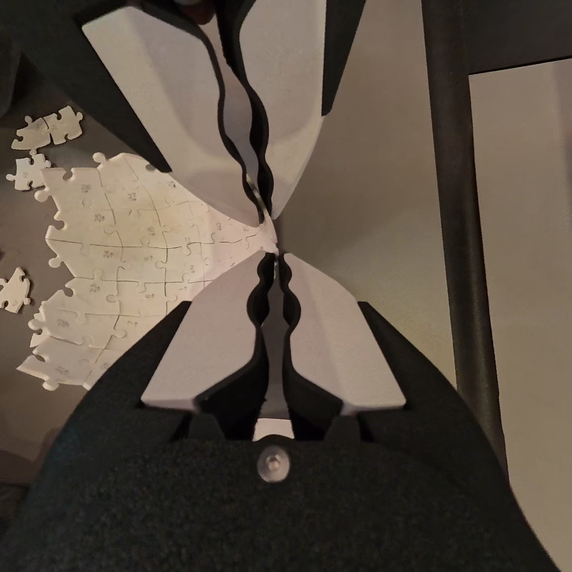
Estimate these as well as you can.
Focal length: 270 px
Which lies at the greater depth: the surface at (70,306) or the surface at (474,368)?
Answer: The surface at (474,368).
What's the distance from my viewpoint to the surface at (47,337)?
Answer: 12.8 cm.
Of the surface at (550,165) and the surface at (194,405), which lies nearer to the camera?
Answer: The surface at (194,405).
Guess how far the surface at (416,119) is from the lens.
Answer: 18.2 cm.
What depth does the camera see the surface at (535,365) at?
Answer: 17.2 cm.
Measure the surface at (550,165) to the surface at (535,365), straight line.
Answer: 12.5 cm.
